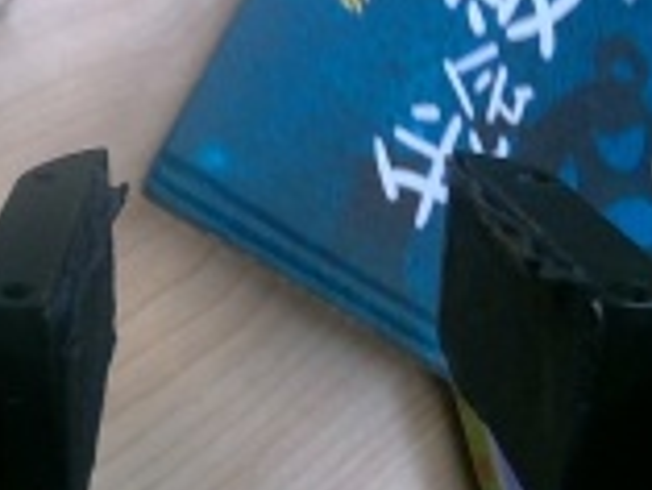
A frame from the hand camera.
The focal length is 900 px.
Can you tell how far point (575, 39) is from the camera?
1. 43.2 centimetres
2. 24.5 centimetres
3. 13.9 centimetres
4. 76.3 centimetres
2
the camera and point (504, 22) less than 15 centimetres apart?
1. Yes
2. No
2
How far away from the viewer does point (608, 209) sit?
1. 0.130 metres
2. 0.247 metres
2
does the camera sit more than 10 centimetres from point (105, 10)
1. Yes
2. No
1
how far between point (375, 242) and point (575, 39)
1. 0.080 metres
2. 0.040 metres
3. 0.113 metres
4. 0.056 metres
1
